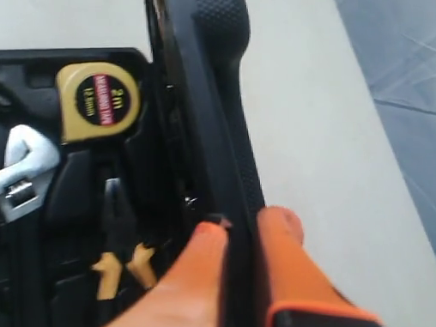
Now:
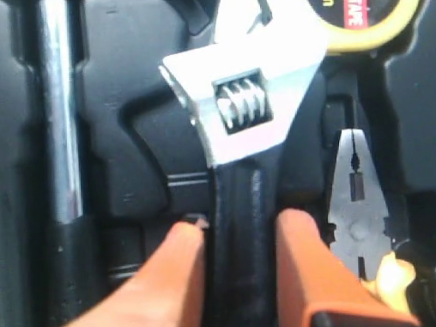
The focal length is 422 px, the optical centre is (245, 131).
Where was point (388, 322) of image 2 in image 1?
on the gripper
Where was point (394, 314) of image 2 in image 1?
on the gripper
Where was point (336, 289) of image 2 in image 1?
on the gripper
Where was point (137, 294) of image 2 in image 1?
on the gripper
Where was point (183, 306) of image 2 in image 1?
on the gripper
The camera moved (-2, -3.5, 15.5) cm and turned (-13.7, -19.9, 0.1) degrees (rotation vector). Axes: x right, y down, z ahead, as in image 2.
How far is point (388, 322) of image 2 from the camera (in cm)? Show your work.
In image 1: it moves with the camera, so can't triangulate
Depth by eye ≈ 6.8 cm
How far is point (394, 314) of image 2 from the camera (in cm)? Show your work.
In image 1: it moves with the camera, so can't triangulate
Depth by eye ≈ 7.1 cm
